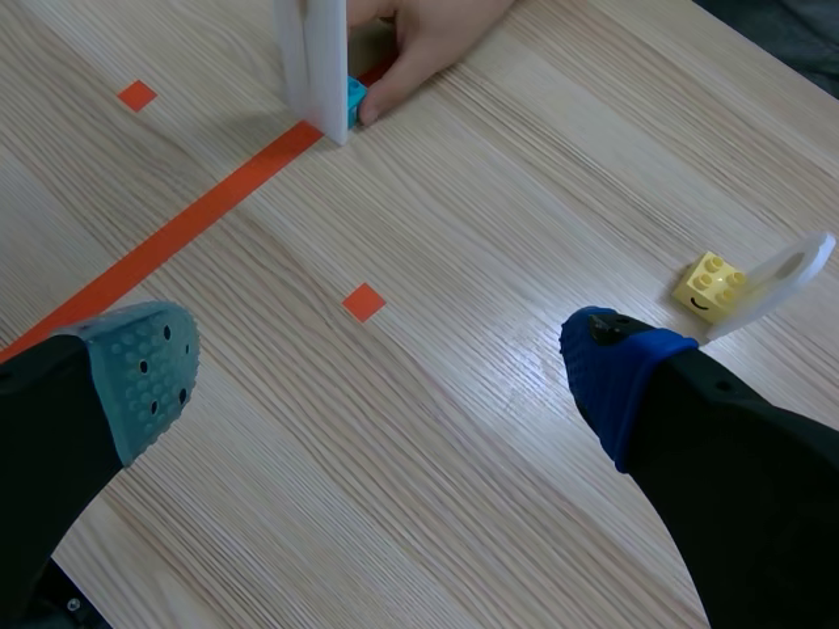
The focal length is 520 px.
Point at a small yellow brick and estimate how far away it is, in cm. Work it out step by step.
Position in the image: (709, 288)
Edges: (694, 313), (727, 264)
Size in pixels = sqrt((727 - 694)^2 + (313 - 264)^2) = 59 px
Real size: about 3.9 cm
Depth = focal length * real size / size in pixels = 520 * 3.9 / 59 = 34.4 cm
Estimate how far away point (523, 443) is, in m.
0.303
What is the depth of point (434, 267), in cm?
33.5
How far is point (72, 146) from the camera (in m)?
0.333
